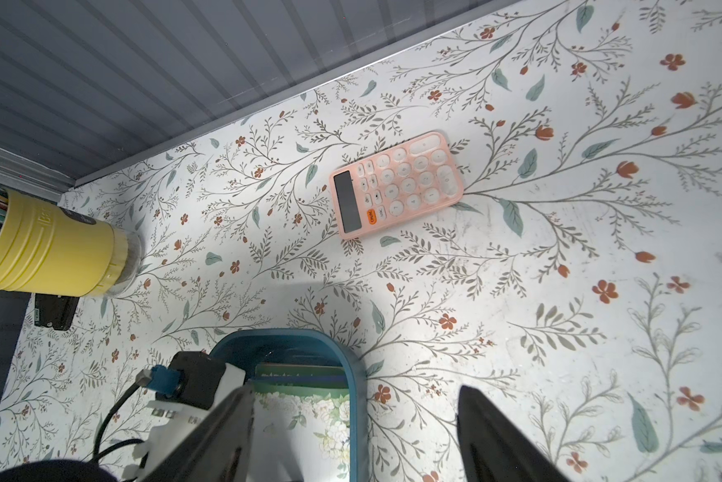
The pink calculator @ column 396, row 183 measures 8.7cm across.
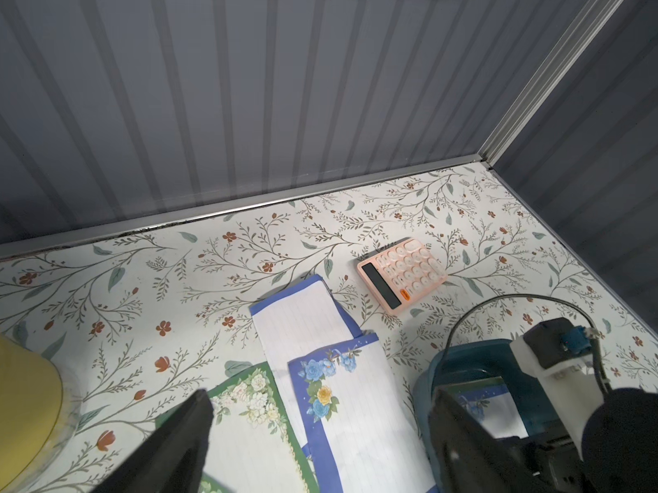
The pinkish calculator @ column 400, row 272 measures 9.0cm across.
